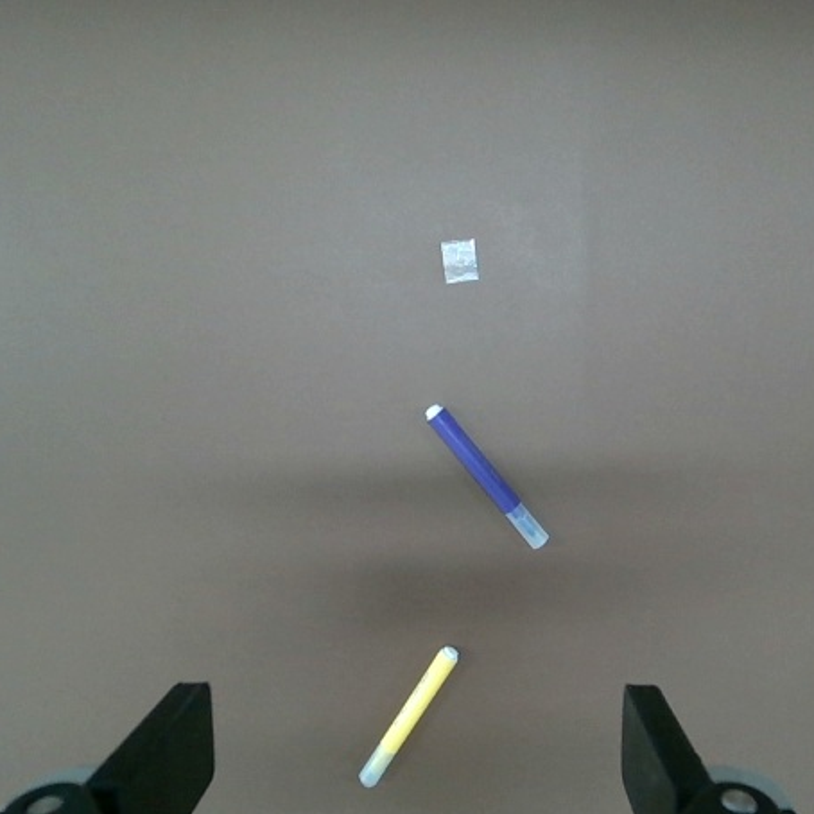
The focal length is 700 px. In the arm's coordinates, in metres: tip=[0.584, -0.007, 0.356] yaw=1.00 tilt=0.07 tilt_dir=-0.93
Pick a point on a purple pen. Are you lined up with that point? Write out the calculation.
Purple pen: at (440, 416)
Where the gripper would land: (461, 446)
Gap right in the image: about -0.015 m
Gap up in the image: about 0.023 m
Image right, in the arm's axes = (cos(yaw), sin(yaw)) = (cos(1.00), sin(1.00)) = (0.540, 0.841)
Image up, in the arm's axes = (-sin(yaw), cos(yaw)) = (-0.841, 0.540)
Move = gap right * image right + gap up * image up = -0.015 * (0.540, 0.841) + 0.023 * (-0.841, 0.540) = (-0.027, 0.000) m
Target = tip + move = (0.584, -0.007) + (-0.027, 0.000) = (0.557, -0.007) m
Distance to move = sqrt((-0.027)^2 + 0.000^2) = 0.027 m
Lined up (within 0.02 m)? 0.027 >= 0.02, so no
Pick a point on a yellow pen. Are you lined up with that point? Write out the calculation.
Yellow pen: at (443, 664)
Where the gripper would land: (461, 446)
Gap right in the image: about -0.017 m
Gap up in the image: about -0.169 m
Image right, in the arm's axes = (cos(yaw), sin(yaw)) = (cos(1.00), sin(1.00)) = (0.540, 0.841)
Image up, in the arm's axes = (-sin(yaw), cos(yaw)) = (-0.841, 0.540)
Move = gap right * image right + gap up * image up = -0.017 * (0.540, 0.841) + (-0.169) * (-0.841, 0.540) = (0.133, -0.106) m
Target = tip + move = (0.584, -0.007) + (0.133, -0.106) = (0.717, -0.113) m
Distance to move = sqrt(0.133^2 + (-0.106)^2) = 0.170 m
Lined up (within 0.02 m)? 0.170 >= 0.02, so no
